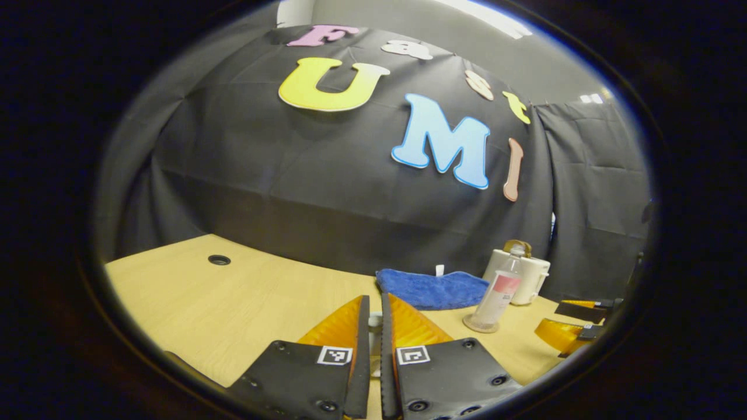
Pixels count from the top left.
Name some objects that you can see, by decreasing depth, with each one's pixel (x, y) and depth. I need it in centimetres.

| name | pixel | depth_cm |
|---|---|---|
| blue letter M | [427, 121] | 55.7 |
| blue towel | [458, 289] | 45.2 |
| yellow letter U | [299, 90] | 43.9 |
| clear plastic bottle | [507, 280] | 26.1 |

